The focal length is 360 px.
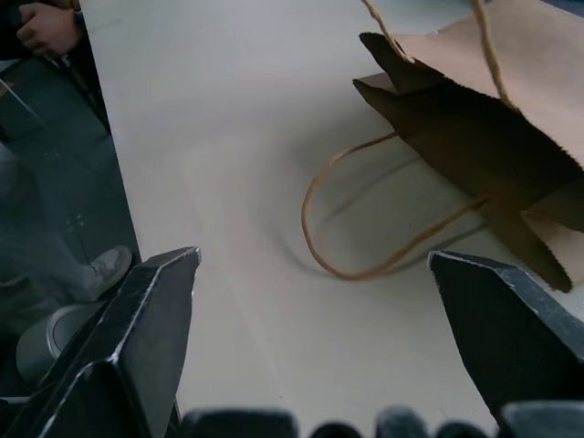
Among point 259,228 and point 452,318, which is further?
point 259,228

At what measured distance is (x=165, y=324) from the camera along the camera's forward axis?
73 millimetres

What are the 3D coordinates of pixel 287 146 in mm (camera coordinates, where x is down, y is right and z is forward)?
(-56, 0, 281)

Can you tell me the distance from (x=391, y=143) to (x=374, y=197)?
0.159 ft

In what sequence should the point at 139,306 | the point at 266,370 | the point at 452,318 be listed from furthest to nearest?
1. the point at 266,370
2. the point at 452,318
3. the point at 139,306

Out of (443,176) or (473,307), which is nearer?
(473,307)

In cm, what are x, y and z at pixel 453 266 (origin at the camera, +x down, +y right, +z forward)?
(1.2, 4.2, 9.2)

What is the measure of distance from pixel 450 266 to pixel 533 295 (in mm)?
27

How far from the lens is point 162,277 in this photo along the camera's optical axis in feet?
0.244

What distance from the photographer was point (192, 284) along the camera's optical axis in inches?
3.67

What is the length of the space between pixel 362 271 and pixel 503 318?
142 mm

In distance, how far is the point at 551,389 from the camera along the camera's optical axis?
60 millimetres

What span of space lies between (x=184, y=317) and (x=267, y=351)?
12.1 centimetres

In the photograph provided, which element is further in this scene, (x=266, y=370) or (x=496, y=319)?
(x=266, y=370)

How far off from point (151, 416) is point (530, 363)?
0.226 ft

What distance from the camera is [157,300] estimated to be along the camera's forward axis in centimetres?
7.0

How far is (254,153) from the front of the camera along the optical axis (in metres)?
0.284

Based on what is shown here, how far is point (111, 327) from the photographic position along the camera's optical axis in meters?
0.061

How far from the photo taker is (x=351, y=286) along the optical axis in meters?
0.207

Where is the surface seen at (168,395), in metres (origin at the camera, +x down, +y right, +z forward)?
(0.036, -0.024, 0.072)

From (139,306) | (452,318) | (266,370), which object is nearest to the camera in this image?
(139,306)

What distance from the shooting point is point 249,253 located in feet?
0.763

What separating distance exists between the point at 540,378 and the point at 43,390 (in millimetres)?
81
